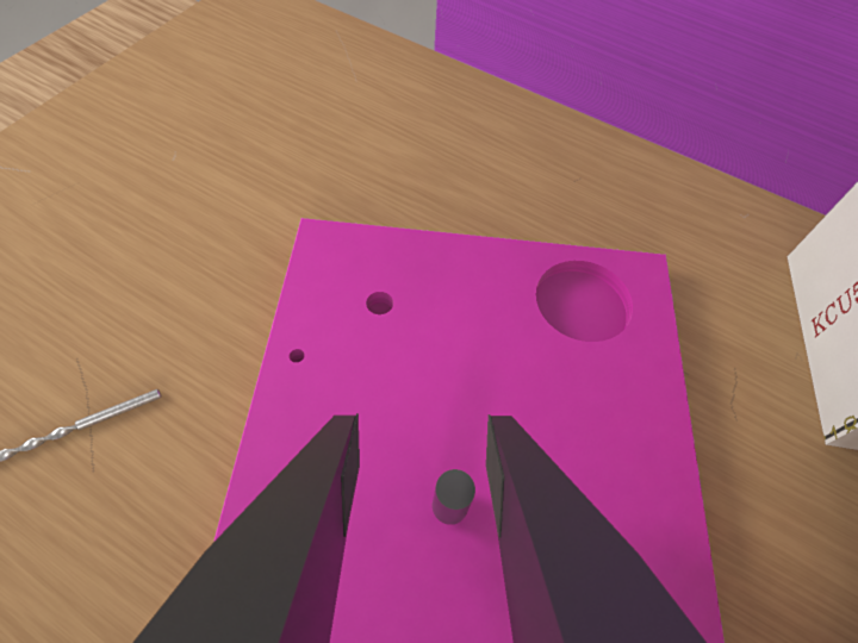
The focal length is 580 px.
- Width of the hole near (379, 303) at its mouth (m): 0.01 meters
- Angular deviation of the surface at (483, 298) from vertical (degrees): 90 degrees
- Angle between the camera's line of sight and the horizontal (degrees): 59 degrees
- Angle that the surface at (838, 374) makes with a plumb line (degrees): 0 degrees
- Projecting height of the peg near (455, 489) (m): 0.02 meters
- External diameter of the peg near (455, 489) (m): 0.01 meters
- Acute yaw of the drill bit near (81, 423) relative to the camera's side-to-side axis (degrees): 27 degrees
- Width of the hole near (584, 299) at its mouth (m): 0.04 meters
